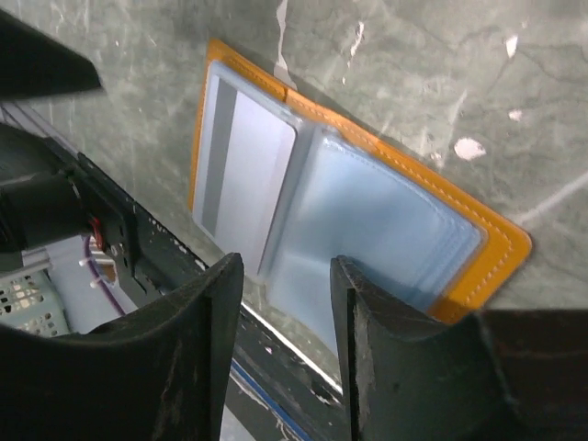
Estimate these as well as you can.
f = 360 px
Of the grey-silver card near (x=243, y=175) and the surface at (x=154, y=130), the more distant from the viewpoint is the surface at (x=154, y=130).
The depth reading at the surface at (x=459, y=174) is 11.3 centimeters.
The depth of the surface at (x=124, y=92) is 25.0 centimeters.
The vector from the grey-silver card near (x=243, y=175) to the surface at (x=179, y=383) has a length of 10.4 centimeters.
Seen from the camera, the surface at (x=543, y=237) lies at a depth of 10.2 centimeters.
